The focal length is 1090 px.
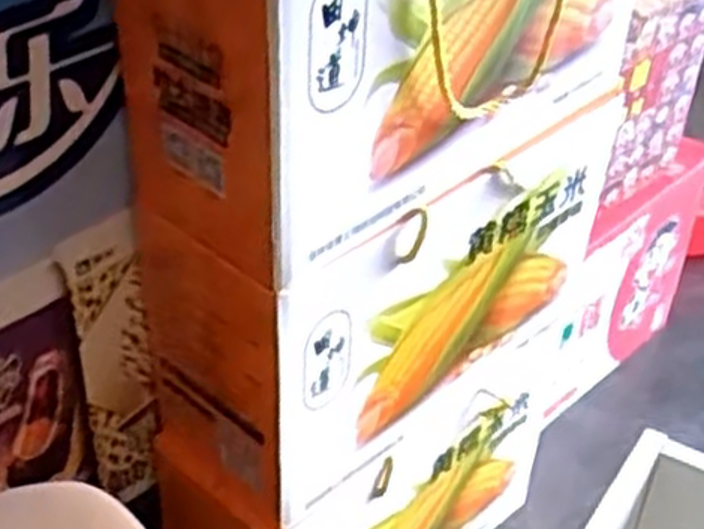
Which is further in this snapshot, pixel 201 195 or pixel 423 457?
pixel 423 457

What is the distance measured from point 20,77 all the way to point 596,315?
0.646m

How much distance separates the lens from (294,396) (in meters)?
0.686

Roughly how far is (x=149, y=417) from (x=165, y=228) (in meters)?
0.199

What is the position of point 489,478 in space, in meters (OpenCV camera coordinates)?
(0.119, 0.189, 0.964)

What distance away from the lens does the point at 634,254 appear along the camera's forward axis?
1.077 meters

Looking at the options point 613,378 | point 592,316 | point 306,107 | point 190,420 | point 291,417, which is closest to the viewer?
point 306,107

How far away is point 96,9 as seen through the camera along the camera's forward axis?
2.042 feet

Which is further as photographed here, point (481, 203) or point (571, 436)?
point (571, 436)

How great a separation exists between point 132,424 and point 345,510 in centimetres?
17.1

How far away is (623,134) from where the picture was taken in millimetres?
1003

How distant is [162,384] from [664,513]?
14.33 inches

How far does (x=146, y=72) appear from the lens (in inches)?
24.55

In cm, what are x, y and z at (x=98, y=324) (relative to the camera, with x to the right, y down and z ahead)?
(-17.2, 4.1, 72.7)

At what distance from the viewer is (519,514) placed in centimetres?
105.6

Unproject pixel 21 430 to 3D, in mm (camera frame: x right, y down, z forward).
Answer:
(-224, 113, 719)

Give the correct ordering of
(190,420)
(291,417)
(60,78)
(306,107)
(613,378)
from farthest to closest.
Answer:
(613,378)
(190,420)
(291,417)
(60,78)
(306,107)

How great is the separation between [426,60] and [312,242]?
119 millimetres

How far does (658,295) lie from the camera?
119.8 cm

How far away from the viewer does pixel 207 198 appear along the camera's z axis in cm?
63.2

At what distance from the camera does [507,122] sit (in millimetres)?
707

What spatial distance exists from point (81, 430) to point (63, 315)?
0.100 meters

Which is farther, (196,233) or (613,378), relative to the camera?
(613,378)
